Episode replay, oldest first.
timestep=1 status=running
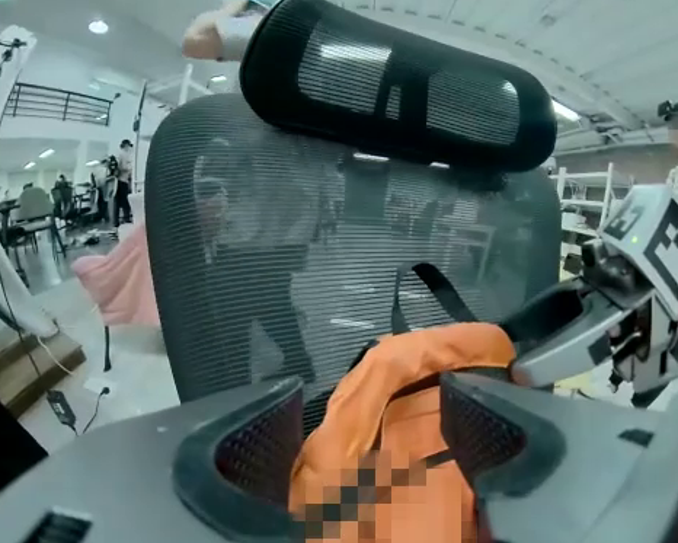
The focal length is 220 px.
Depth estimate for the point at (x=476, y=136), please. 19.5 cm.
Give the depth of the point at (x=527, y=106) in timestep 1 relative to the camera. 16.9 cm.
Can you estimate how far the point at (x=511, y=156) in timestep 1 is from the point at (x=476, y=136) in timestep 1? 6.5 cm.
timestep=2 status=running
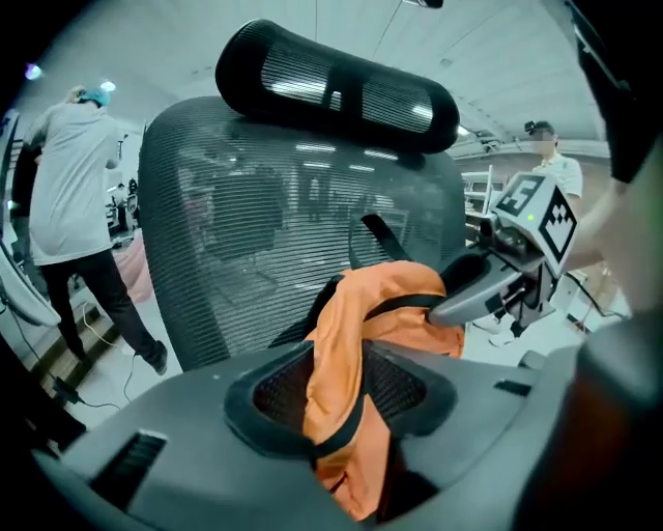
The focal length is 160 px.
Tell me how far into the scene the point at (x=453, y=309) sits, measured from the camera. 12.5 cm.
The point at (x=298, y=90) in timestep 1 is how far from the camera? 16.2 cm.
